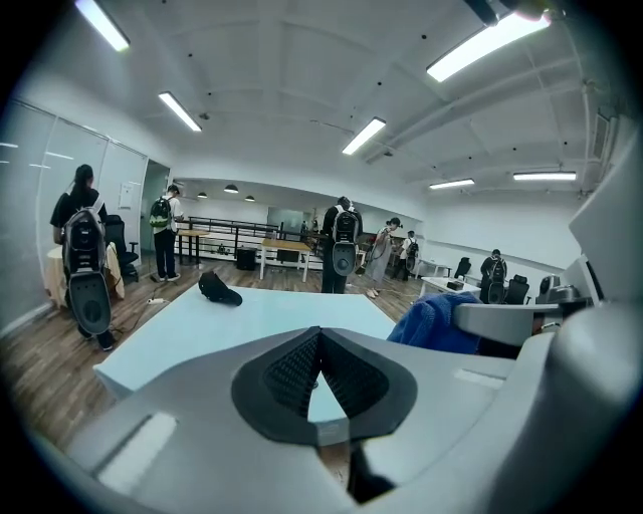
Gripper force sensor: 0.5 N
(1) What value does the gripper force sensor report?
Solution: The gripper force sensor reports 0.5 N.
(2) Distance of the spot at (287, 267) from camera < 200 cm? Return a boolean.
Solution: false
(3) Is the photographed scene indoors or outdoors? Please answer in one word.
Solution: Indoors
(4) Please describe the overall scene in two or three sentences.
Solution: The photo shows a bright room with a wood-look floor, white walls and long ceiling lights. Several people stand around the room, some of them wearing backpacks, with tables and chairs nearby. In the foreground, a dark item rests on a white table, with blue fabric to its right and the gripper at the bottom of the view.
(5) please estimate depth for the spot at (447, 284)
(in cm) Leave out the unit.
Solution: 157
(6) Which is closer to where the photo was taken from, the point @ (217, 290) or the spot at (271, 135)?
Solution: point @ (217, 290)
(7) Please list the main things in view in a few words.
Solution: People, backpacks, tables, chairs, dark item, blue fabric
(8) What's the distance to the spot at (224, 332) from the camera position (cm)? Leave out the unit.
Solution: 49
